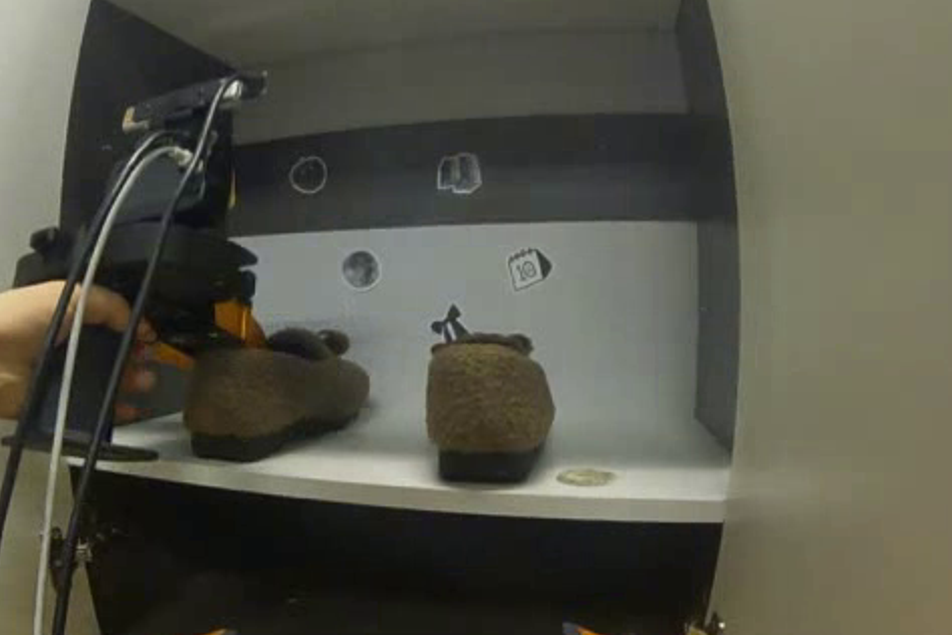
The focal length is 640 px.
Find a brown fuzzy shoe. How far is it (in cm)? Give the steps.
Location: (487, 376)
Endpoints: (426, 403), (553, 403)
Apparent span = 553 - 426 = 127 px
Actual span ≈ 7.6 cm
Distance = focal length * actual span / apparent span = 640 * 7.6 / 127 = 38.3 cm
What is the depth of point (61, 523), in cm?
41.4
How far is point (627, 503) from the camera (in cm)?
31.6
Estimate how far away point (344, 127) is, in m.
0.623
